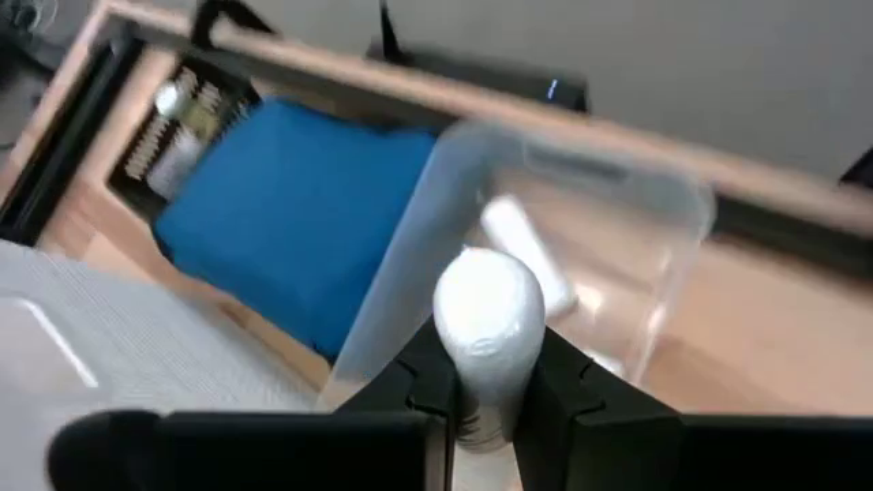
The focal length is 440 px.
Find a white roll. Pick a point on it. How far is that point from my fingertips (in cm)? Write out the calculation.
Where the fingertips would meet: pixel (478, 322), depth ≈ 10.9 cm
White roll: pixel (486, 321), depth ≈ 7.2 cm
Ahead = object depth - fingertip depth = 7.2 - 10.9 = -3.7 cm
Right of the fingertips ≈ -0.2 cm
Down from the fingertips ≈ -0.6 cm
Distance = sqrt(ahead^2 + right^2 + down^2) = sqrt((-3.7)^2 + (-0.2)^2 + (-0.6)^2) = 3.8 cm
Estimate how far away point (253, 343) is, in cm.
34.4
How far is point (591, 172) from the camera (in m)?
0.287
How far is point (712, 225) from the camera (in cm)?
25.6
